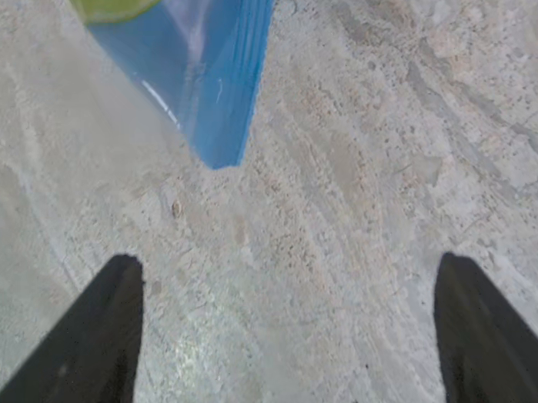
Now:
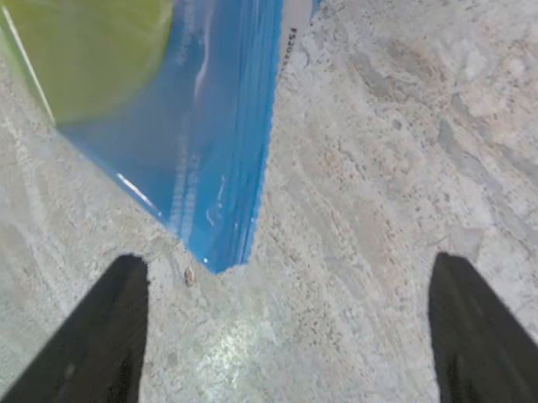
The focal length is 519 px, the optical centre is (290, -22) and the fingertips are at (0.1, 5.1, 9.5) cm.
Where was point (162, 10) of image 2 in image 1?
out of view
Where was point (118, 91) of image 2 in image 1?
[140, 1]
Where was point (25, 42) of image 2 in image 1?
out of view
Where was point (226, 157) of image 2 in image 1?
[227, 67]
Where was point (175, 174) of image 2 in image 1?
[184, 77]
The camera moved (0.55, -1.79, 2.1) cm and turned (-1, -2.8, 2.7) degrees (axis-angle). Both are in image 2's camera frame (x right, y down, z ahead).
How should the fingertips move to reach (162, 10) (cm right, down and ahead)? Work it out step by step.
Match in image 1: out of view, so can't triangulate
Depth ≈ 11.3 cm
Right of the camera = (x - centre x) * depth / focal length = (162 - 290) * 11.3 / 519 = -2.8 cm
Down from the camera = (y - centre y) * depth / focal length = (10 - (-22)) * 11.3 / 519 = 0.7 cm
Offset = (right, down, depth) - fingertips = (-2.8, 0.7, 11.3) - (0.1, 5.1, 9.5) = (-2.9, -4.4, 1.8) cm
Between the fingers? no
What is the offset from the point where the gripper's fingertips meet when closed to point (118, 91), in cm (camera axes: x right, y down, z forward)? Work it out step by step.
Match in image 1: (140, 1)
Lens distortion: small
Corrected for the turn = (140, 1) rotated by (1, 2.8, -2.7) degrees = (168, -2)
Parallax in y = -2 - 91 = -93 px
Pixels from centre = -2 - (-22) = 20 px
Depth = (focal length * move down - pixels from centre * move ahead) / parallax = (519 * (-1.79) - 20 * 2.1) / (-93) = (-929.01 - 42) / (-93) = -971.01 / (-93) = 10.4 cm
Right of the camera ≈ -3.4 cm
Down from the camera ≈ 2.1 cm
Offset = (right, down, depth) - fingertips = (-3.4, 2.1, 10.4) - (0.1, 5.1, 9.5) = (-3.5, -3.0, 0.9) cm
Between the fingers? no
